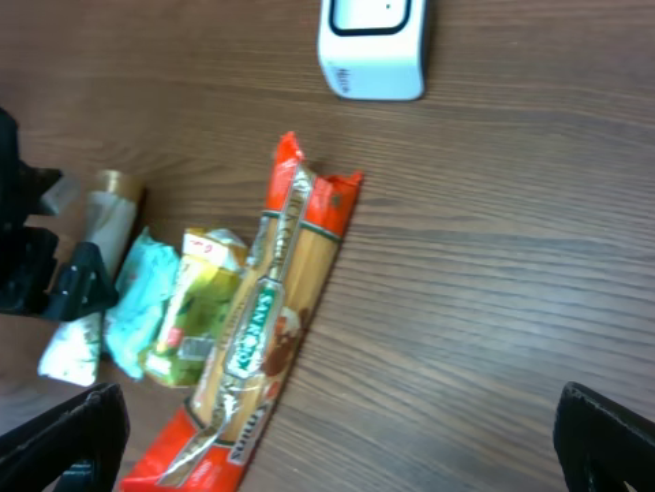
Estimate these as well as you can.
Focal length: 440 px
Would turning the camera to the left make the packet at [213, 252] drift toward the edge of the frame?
no
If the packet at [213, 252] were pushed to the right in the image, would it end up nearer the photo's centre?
yes
